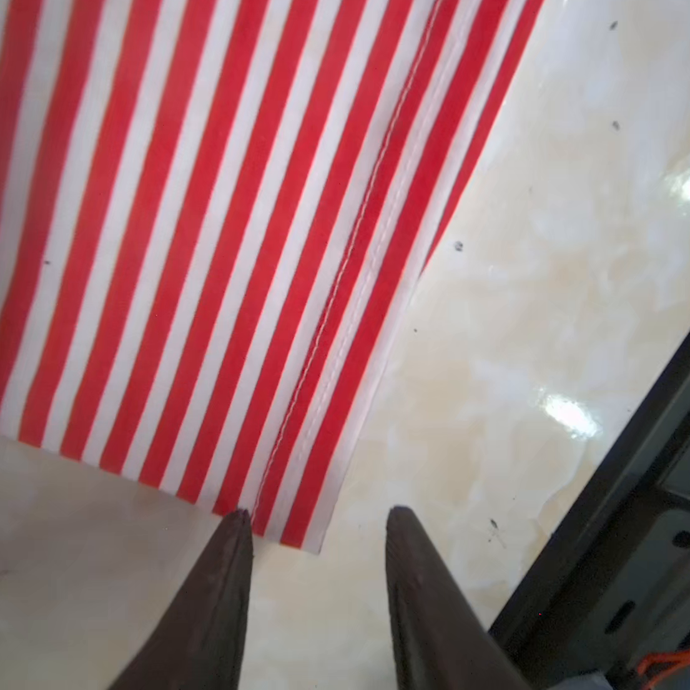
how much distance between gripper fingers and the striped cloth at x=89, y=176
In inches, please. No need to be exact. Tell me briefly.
4 inches away.
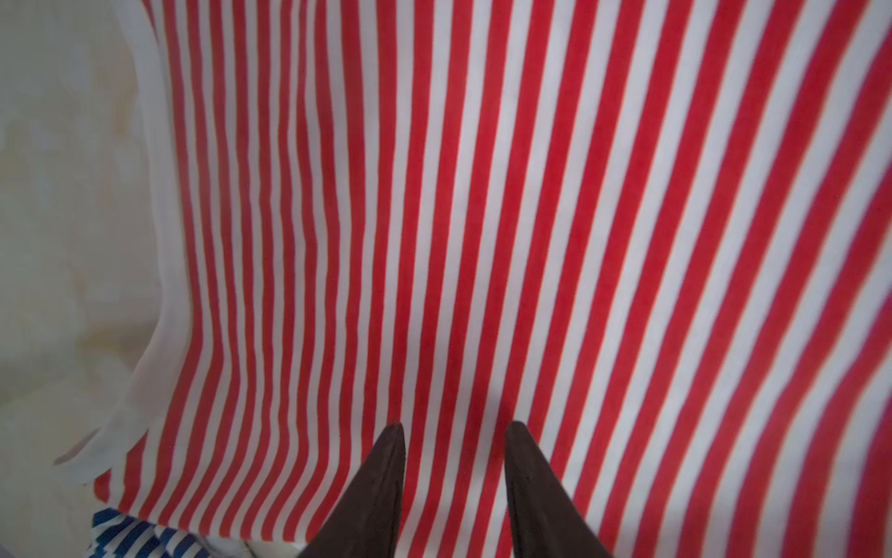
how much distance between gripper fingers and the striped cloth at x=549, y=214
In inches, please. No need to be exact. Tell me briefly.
3 inches away.
